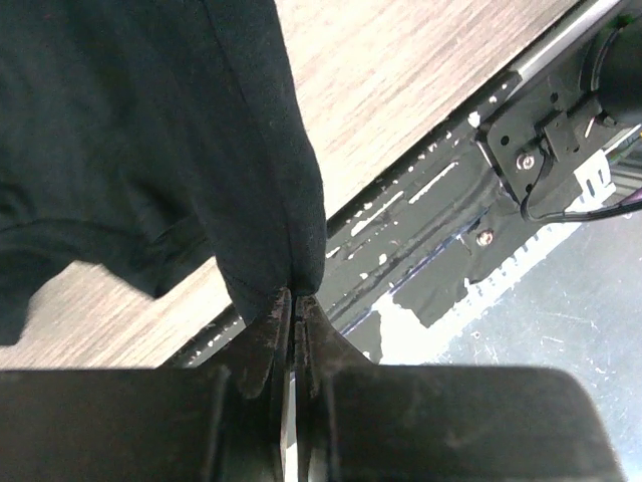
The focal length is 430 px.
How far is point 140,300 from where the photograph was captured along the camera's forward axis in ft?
0.791

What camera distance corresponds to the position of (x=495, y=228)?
0.989 ft

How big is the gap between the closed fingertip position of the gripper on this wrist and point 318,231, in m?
0.024

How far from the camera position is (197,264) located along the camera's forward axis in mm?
242

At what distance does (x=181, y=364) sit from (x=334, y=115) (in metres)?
0.174

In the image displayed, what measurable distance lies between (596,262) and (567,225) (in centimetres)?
5.0

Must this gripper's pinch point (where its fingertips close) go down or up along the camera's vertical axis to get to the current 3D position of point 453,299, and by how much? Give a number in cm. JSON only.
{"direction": "down", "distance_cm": 2.3}

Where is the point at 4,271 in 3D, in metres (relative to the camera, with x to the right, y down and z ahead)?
(-0.160, 0.015, 0.208)

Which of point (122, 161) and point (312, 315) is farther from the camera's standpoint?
point (122, 161)

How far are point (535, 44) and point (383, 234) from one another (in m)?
0.147

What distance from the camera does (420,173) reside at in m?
0.271

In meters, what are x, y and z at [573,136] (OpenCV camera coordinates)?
(0.160, -0.067, 0.282)

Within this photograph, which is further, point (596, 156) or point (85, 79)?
point (596, 156)

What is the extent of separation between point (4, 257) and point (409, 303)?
0.788 feet

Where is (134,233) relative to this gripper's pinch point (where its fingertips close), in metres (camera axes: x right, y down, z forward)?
(-0.087, -0.023, 0.072)

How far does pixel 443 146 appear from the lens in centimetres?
26.9

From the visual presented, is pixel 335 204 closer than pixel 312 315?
No

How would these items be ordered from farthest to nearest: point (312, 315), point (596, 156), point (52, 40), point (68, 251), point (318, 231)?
1. point (596, 156)
2. point (68, 251)
3. point (52, 40)
4. point (318, 231)
5. point (312, 315)

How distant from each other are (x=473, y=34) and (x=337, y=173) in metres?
0.110

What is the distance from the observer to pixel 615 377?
40.4 cm

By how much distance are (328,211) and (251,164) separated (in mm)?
106

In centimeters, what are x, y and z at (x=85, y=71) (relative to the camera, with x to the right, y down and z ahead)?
(-10.8, -7.7, 19.2)

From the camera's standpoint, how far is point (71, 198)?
0.680ft

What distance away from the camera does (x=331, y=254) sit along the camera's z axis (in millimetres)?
271

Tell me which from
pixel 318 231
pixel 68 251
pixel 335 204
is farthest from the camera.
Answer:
pixel 335 204

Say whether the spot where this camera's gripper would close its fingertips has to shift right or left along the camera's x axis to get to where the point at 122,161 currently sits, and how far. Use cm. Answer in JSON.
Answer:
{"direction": "left", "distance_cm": 8.7}

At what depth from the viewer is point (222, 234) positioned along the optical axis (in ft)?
0.577
